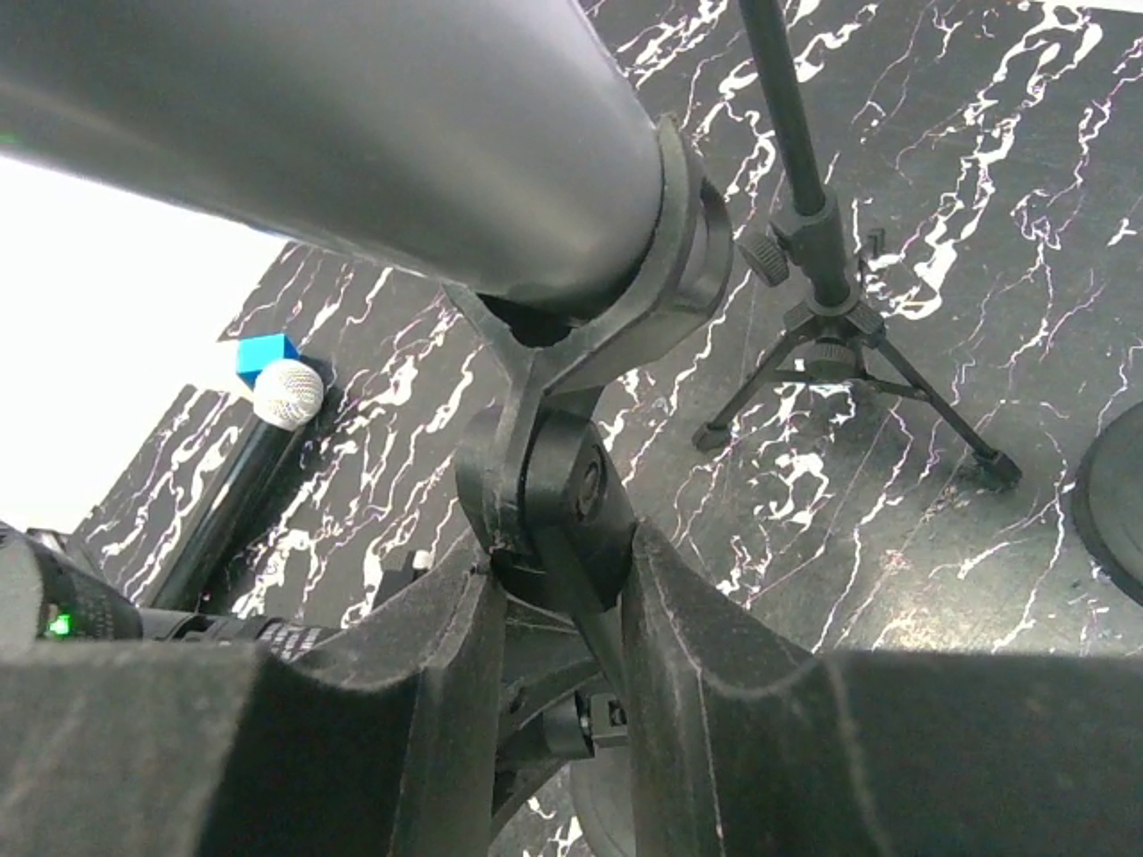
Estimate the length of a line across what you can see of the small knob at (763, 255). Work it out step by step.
Physical size ≈ 2.3 cm
Endpoints: (743, 235), (787, 279)
Size in the image = √((787 - 743)² + (279 - 235)²) = 62 px
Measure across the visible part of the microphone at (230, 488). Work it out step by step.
Physical size ≈ 4.2 cm
Endpoints: (212, 478), (263, 505)
Size in the image = √((263 - 212)² + (505 - 478)²) = 58 px
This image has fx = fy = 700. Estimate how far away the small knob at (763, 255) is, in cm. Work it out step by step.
Distance = focal length · physical size / size in the image = 700 · 2.3 / 62 = 26.0 cm
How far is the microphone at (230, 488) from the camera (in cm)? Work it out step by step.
Distance = focal length · physical size / size in the image = 700 · 4.2 / 58 = 50.7 cm
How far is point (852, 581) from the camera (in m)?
0.353
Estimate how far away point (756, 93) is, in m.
0.484
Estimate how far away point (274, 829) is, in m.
0.038
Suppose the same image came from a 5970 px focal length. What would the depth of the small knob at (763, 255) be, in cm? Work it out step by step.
Distance = focal length · physical size / size in the image = 5970 · 2.3 / 62 = 221.5 cm
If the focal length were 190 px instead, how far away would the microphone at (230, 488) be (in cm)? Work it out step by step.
Distance = focal length · physical size / size in the image = 190 · 4.2 / 58 = 13.8 cm
